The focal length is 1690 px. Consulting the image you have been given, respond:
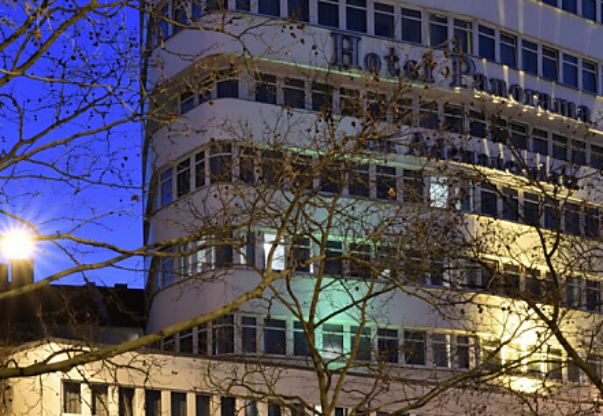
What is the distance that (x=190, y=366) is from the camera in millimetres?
53836

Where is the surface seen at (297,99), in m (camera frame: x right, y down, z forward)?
(-0.14, -3.83, 59.31)

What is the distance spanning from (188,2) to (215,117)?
4270cm

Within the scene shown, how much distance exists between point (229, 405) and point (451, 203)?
2049 centimetres

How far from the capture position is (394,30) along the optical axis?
60.9 m

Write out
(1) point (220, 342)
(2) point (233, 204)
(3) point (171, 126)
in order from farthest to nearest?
(1) point (220, 342), (2) point (233, 204), (3) point (171, 126)

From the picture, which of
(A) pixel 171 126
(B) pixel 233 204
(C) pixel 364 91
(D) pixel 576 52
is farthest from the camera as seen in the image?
(D) pixel 576 52

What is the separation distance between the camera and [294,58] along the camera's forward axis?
57773 mm

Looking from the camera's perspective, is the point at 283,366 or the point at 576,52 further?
the point at 576,52

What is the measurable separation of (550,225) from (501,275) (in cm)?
3155

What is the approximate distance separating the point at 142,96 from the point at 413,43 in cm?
4707

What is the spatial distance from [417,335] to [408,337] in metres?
0.37

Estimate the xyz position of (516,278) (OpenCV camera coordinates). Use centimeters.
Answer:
(444, 145, 3480)

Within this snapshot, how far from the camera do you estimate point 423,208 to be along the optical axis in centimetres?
4121

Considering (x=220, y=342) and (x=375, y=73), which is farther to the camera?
(x=220, y=342)

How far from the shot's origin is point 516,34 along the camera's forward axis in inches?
2562

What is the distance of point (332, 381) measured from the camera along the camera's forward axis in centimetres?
5875

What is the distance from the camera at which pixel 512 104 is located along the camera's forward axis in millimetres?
63267

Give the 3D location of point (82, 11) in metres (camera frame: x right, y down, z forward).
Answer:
(-1.85, -1.66, 14.29)

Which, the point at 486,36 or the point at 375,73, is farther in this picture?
the point at 486,36

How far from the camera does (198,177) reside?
5763 centimetres

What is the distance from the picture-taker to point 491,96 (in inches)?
2429

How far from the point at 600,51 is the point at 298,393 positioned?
22798 millimetres
